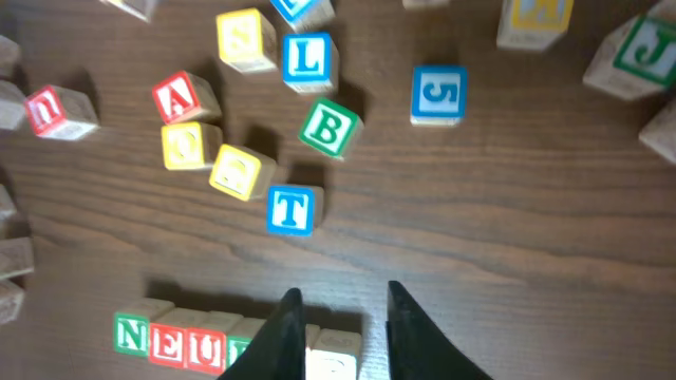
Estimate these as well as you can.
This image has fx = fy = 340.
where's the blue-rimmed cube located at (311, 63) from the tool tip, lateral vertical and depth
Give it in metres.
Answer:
0.016 left, then 0.053 up, then 0.156 forward
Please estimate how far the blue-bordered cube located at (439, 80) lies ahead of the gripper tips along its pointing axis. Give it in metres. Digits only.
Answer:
0.136
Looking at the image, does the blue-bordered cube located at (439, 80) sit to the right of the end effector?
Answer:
Yes
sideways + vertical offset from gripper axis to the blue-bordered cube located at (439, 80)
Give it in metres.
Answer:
0.061 right, then 0.045 up
